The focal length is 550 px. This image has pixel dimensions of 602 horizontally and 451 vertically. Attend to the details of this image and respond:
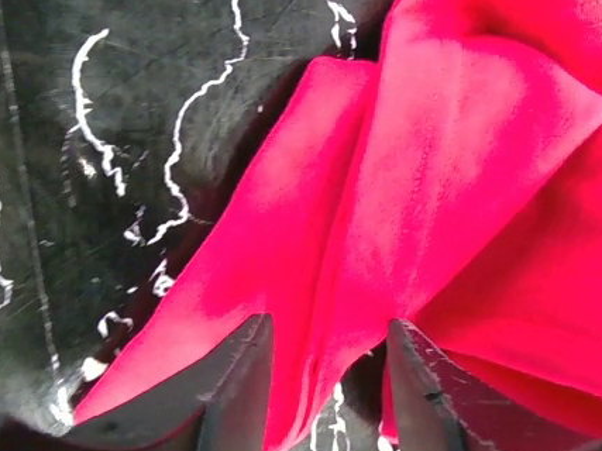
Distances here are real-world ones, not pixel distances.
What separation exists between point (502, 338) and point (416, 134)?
71 mm

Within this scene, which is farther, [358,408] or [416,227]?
[358,408]

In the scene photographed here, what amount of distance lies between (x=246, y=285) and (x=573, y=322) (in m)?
0.10

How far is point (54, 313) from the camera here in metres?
0.15

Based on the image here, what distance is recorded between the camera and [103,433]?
0.07m

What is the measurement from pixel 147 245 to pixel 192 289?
1.8 centimetres

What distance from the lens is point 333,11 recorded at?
0.543ft

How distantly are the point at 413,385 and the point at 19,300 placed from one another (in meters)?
0.10

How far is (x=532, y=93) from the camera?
0.16 m

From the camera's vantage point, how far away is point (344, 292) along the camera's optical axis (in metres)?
0.15

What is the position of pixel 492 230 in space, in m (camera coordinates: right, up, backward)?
(0.057, -0.001, -0.161)

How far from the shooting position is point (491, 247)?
0.18 meters

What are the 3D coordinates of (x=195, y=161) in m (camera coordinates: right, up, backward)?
(-0.029, 0.017, -0.155)

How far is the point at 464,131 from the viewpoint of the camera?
159 mm

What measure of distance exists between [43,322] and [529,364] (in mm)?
139

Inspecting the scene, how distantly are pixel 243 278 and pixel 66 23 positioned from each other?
2.96 inches

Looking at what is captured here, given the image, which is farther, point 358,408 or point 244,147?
point 358,408

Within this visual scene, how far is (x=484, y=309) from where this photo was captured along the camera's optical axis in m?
0.18

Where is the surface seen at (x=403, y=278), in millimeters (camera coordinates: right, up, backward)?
(30, -15, -156)

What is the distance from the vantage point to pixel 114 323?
0.15 m

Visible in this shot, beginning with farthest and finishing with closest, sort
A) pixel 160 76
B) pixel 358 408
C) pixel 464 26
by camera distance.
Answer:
pixel 358 408 → pixel 464 26 → pixel 160 76

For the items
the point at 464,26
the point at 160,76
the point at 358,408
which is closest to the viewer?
the point at 160,76

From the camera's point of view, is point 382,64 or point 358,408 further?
point 358,408
